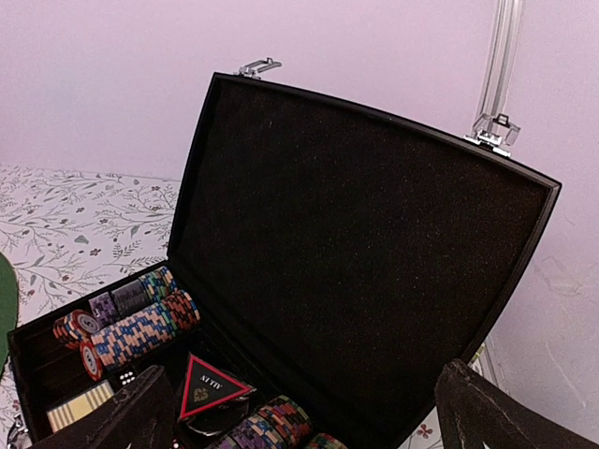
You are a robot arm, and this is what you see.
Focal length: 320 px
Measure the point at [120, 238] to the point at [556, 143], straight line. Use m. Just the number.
0.571
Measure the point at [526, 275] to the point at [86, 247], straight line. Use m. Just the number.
0.576
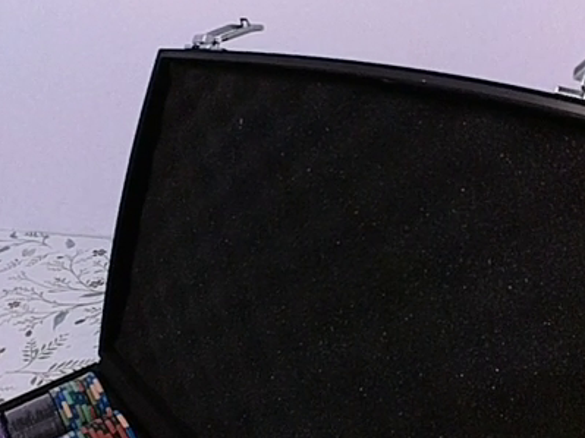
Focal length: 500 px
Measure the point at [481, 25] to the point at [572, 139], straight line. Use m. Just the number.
0.343
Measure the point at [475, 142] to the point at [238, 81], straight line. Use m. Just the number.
0.131
